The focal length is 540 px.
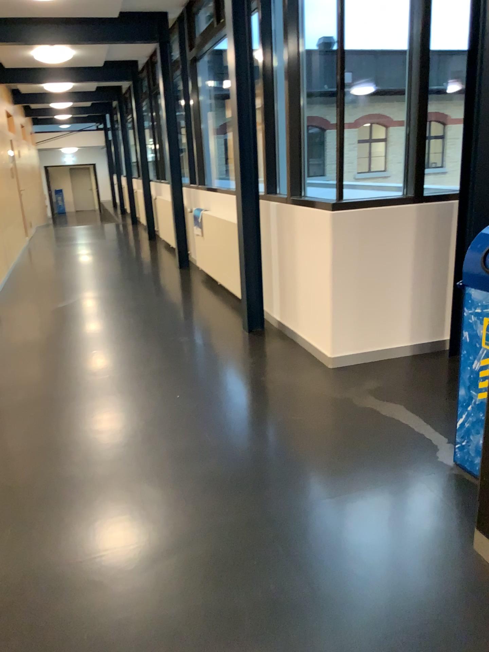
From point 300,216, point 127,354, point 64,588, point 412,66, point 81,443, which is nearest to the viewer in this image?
point 64,588

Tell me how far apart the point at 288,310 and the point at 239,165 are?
1.22 metres

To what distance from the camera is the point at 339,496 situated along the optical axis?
231 cm

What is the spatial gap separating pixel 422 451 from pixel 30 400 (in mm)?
2407

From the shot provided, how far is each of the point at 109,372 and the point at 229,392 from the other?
960 millimetres

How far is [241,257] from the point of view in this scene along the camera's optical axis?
4.48 m

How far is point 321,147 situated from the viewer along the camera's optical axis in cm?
451

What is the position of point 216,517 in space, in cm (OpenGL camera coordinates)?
(-11, -81, -222)

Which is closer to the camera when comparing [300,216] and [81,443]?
[81,443]

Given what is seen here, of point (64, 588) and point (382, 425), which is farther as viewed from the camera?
point (382, 425)

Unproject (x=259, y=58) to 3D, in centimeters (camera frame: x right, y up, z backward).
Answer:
(12, 191, -396)

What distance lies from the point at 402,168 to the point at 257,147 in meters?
1.16

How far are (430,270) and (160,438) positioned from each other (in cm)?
218

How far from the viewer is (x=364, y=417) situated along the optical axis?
300 centimetres

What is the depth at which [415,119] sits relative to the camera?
3.44 meters

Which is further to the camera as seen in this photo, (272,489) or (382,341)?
(382,341)

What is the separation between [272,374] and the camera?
367 cm

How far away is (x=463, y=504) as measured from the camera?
2.23 meters

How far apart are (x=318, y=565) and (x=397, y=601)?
29 centimetres

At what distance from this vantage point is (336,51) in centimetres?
331

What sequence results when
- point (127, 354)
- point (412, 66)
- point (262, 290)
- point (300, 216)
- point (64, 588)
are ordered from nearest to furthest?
point (64, 588)
point (412, 66)
point (300, 216)
point (127, 354)
point (262, 290)

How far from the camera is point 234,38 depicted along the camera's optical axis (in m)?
4.07

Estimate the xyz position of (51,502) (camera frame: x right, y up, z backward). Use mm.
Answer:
(-850, -808, -2383)
